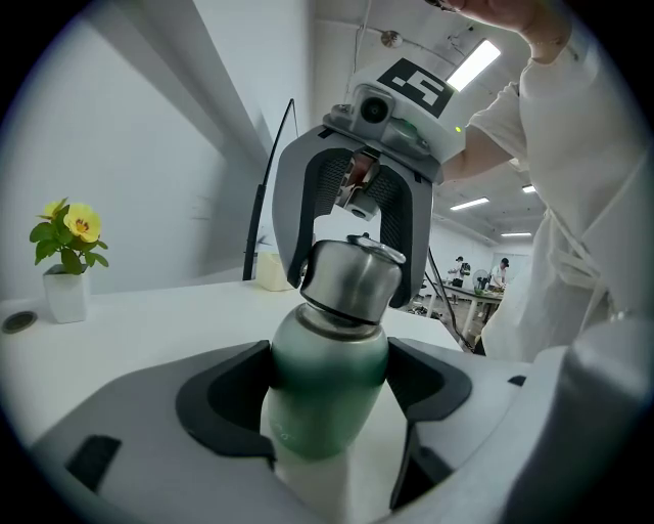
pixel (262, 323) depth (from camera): 10 inches
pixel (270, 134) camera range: 33 inches
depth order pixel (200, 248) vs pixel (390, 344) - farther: Pixel (200, 248)
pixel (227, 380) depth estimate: 2 inches
